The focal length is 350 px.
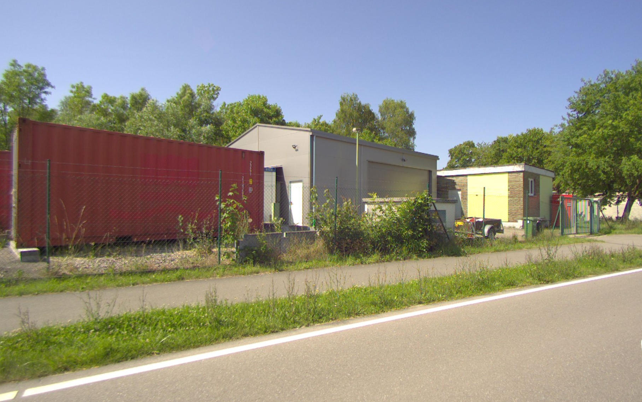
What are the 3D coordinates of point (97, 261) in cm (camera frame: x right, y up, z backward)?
(-457, -119, -712)

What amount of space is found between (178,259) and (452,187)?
853 inches

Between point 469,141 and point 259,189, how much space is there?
70474 mm

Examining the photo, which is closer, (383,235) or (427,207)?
(383,235)

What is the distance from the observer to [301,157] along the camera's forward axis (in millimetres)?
16789

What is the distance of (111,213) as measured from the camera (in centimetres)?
832

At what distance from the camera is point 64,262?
269 inches

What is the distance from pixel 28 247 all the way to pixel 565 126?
131ft

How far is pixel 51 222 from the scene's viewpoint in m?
7.43

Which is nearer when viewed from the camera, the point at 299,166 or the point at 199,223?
the point at 199,223

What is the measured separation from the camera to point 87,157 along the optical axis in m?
7.96

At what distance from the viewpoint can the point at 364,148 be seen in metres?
19.2

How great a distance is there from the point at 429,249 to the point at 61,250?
369 inches

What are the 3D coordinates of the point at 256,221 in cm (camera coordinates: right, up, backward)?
(-208, -63, -1116)

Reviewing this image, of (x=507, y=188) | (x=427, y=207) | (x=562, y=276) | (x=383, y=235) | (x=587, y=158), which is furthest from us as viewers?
(x=587, y=158)

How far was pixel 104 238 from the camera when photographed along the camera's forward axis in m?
8.23

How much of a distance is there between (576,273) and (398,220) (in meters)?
4.54

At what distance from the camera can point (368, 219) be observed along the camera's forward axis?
37.8 feet

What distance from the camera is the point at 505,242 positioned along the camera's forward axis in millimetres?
12570

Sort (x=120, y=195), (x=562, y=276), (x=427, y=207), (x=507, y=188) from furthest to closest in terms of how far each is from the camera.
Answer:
(x=507, y=188) > (x=427, y=207) > (x=120, y=195) > (x=562, y=276)

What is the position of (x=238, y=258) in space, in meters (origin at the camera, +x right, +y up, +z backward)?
(-1.85, -1.25, -7.79)

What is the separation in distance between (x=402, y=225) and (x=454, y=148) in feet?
221

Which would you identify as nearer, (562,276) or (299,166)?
(562,276)
